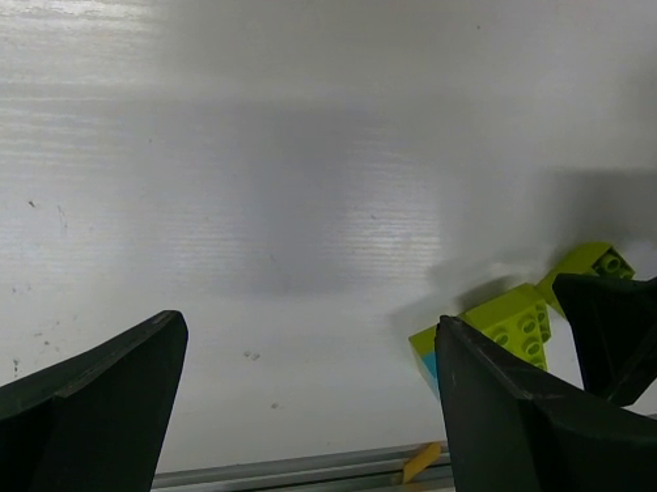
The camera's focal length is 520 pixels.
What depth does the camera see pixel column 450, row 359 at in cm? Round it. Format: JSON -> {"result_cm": 13}
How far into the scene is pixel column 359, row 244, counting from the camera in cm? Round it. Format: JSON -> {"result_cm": 27}
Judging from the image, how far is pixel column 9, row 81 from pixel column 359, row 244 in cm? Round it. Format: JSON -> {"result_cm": 17}
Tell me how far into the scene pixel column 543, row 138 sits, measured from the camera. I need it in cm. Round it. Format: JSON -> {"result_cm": 27}
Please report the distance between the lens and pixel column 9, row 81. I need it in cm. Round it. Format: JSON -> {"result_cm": 20}
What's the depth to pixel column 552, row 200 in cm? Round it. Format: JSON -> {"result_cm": 29}
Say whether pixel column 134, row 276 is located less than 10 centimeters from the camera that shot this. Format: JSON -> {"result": false}
